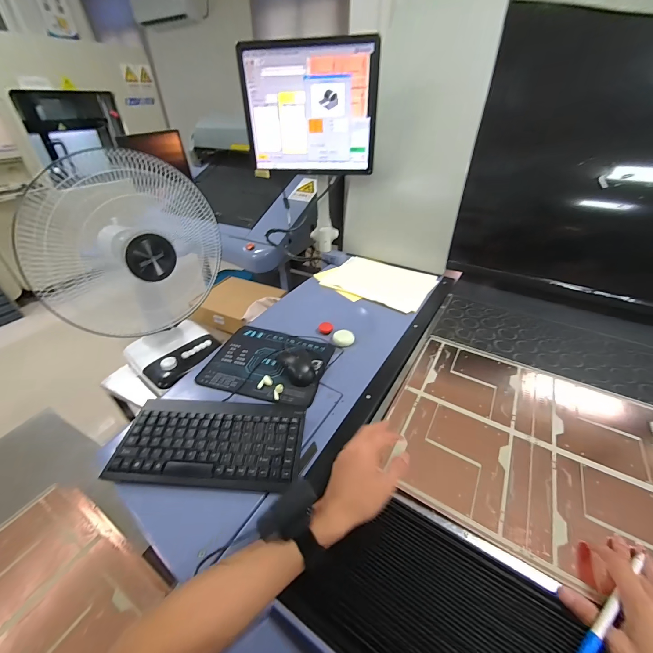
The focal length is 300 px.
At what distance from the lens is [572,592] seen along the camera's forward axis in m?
0.339

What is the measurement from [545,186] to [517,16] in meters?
0.638

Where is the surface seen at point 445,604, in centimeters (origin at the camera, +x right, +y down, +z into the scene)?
(13.9, 32.7, 35.1)

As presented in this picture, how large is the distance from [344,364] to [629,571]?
1.588 ft

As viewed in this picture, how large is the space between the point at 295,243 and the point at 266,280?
518mm

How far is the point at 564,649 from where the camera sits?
0.311 metres

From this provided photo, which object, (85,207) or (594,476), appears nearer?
(594,476)

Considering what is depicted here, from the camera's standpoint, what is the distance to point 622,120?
1101 millimetres

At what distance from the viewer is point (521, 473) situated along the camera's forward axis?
0.465m

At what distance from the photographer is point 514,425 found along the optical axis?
0.534 meters

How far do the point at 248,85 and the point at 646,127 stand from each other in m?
1.334

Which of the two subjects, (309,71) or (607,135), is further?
(607,135)

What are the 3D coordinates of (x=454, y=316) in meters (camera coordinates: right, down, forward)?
(0.345, -0.026, 0.810)

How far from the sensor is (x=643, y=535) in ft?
1.308

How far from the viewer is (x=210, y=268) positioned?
3.265 ft

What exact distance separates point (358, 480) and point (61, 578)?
619 mm

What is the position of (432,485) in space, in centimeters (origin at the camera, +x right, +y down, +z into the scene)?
(15.8, 23.8, 44.7)

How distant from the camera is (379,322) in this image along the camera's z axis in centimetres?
80.1

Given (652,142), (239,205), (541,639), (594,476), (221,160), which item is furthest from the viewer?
(239,205)

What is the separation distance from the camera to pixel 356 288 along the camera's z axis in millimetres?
914

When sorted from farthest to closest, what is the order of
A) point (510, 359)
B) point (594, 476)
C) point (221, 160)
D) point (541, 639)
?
point (221, 160), point (510, 359), point (594, 476), point (541, 639)

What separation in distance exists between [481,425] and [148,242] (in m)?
0.891

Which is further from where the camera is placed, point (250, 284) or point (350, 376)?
point (250, 284)
